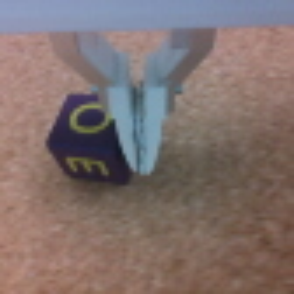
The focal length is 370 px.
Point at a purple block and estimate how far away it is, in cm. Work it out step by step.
Position in the image: (85, 141)
Edges: (64, 109), (108, 180)
Span in the image = sqrt((108 - 64)**2 + (180 - 109)**2) = 84 px
Real span ~ 4.2 cm
Distance = focal length * real span / span in the image = 370 * 4.2 / 84 = 18.5 cm
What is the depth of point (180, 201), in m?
0.19
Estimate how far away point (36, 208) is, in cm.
20.0
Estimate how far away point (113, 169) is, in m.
0.18
